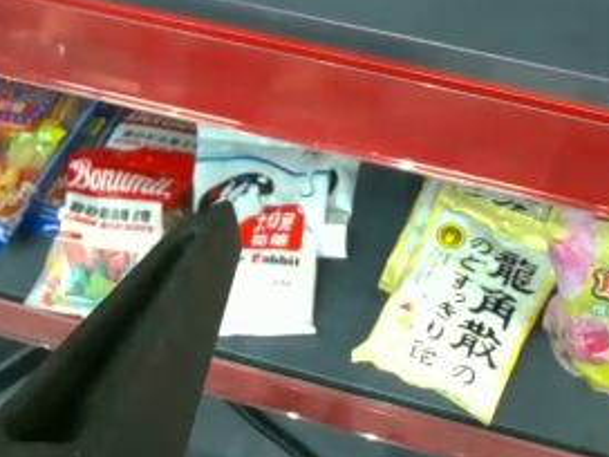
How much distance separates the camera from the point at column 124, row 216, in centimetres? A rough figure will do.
About 71 cm.
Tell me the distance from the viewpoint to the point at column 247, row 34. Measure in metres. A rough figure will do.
About 0.28 m.
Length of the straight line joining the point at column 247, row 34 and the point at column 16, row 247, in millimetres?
About 538 mm.
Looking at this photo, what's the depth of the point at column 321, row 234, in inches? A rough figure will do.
About 26 in.
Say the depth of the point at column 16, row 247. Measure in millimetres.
About 749 mm.
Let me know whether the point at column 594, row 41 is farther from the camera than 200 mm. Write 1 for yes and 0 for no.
1
